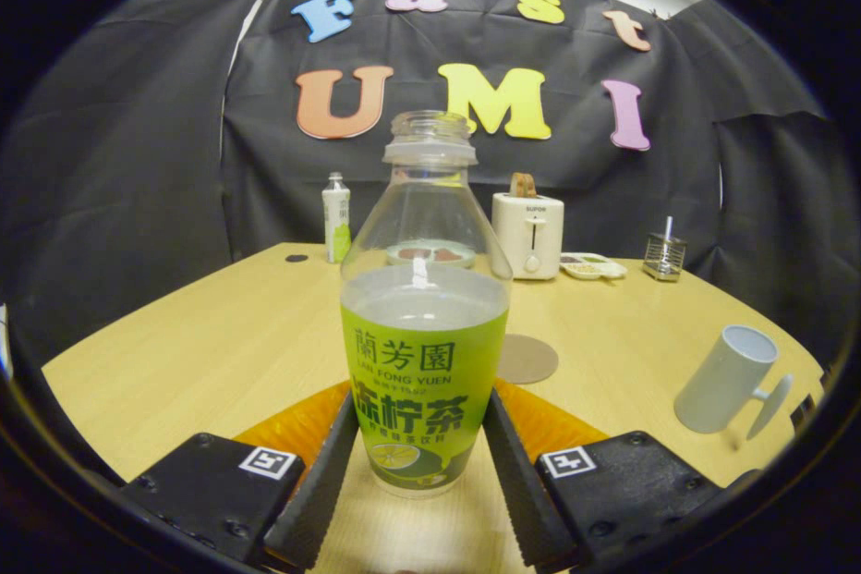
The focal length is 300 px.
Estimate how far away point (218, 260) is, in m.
0.75
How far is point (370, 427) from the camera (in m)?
0.11
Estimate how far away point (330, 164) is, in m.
0.78
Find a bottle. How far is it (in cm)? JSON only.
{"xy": [427, 270], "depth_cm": 9.1}
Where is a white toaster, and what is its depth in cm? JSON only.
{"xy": [525, 217], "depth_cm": 48.7}
